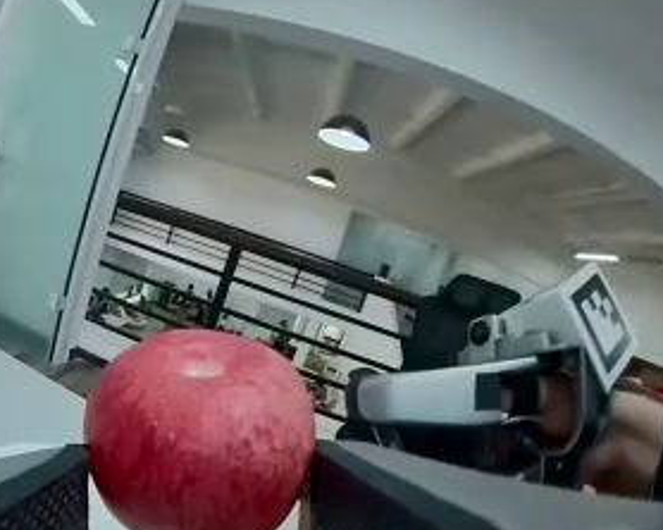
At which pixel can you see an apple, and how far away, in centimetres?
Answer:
(196,440), 7.2 cm
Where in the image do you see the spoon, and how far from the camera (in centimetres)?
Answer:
There isn't a spoon in this view.
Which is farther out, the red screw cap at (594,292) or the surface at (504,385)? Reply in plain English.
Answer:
This image doesn't seem to have a red screw cap in it.
